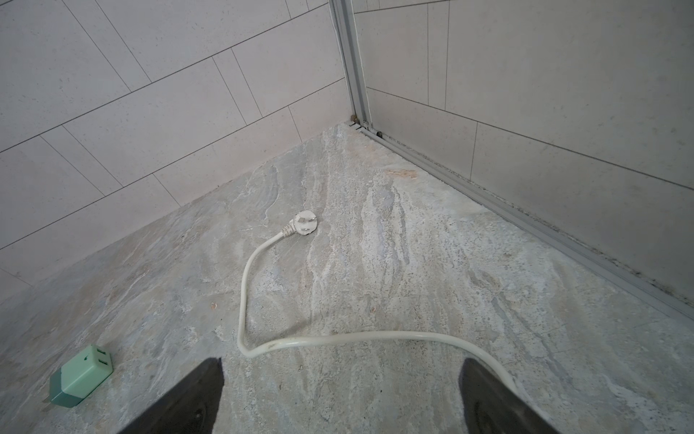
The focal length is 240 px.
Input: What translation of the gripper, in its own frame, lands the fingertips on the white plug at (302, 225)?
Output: left by 1.6 inches; down by 2.1 inches; forward by 9.5 inches
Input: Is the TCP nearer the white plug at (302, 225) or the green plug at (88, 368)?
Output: the white plug
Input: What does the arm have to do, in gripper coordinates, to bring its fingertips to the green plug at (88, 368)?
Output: left by 10.6 inches; down by 6.1 inches; forward by 4.7 inches
